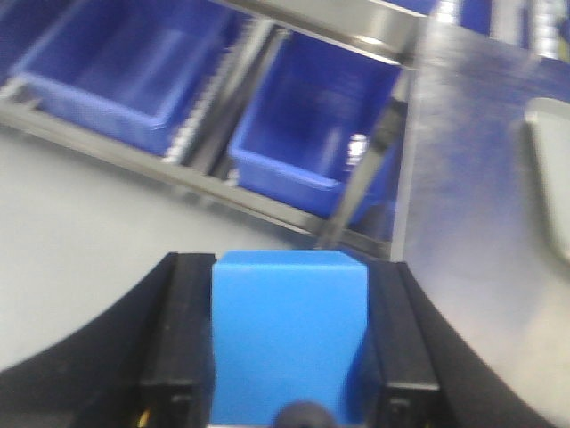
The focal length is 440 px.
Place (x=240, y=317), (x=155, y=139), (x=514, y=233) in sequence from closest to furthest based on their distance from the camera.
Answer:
(x=240, y=317), (x=514, y=233), (x=155, y=139)

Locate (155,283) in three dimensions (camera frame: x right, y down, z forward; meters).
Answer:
(-0.027, 0.020, 0.099)

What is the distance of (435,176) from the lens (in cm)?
42.4

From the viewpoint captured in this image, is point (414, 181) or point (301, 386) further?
point (414, 181)

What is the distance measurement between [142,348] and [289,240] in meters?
1.040

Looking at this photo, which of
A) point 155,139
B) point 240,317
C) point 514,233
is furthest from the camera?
point 155,139

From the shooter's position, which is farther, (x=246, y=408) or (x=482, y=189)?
(x=482, y=189)

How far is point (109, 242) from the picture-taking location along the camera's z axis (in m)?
1.011

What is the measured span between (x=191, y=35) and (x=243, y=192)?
1.611 ft

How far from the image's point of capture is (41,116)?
3.216 feet

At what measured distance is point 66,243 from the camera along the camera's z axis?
1002mm

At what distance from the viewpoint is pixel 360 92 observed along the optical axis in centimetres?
106.6

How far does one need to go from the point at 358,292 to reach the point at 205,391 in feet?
0.124

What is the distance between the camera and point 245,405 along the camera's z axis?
99 mm

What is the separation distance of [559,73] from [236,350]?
2.005ft

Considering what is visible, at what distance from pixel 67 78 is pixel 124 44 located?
0.191 metres

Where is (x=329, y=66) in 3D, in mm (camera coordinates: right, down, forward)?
(134, -310, 1068)

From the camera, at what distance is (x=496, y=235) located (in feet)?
1.300

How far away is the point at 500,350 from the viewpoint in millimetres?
344

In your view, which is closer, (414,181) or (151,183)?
(414,181)

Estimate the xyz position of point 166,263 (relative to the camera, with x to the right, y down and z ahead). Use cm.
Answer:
(-2.7, 1.7, 10.9)

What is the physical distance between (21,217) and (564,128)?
41.69 inches

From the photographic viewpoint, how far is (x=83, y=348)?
0.075 metres
